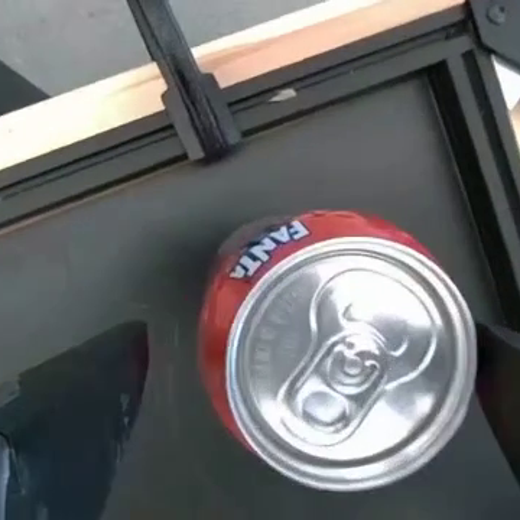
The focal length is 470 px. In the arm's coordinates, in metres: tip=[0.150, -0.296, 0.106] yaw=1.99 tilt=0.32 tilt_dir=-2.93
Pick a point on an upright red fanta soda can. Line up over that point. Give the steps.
Upright red fanta soda can: pixel (337, 347)
Going straight down, the gripper lands at: (311, 339)
Error right in the image ≈ 0.003 m
Error up in the image ≈ 0.001 m
Image right, in the arm's axes = (cos(yaw), sin(yaw)) = (cos(1.99), sin(1.99)) = (-0.407, 0.913)
Image up, in the arm's axes = (-sin(yaw), cos(yaw)) = (-0.913, -0.407)
Move = error right * image right + error up * image up = 0.003 * (-0.407, 0.913) + 0.001 * (-0.913, -0.407) = (-0.002, 0.002) m
Target = tip + move = (0.150, -0.296) + (-0.002, 0.002) = (0.148, -0.294) m
Distance to move = sqrt((-0.002)^2 + 0.002^2) = 0.003 m
Lined up before the move (within 0.02 m)? 0.003 < 0.02, so yes
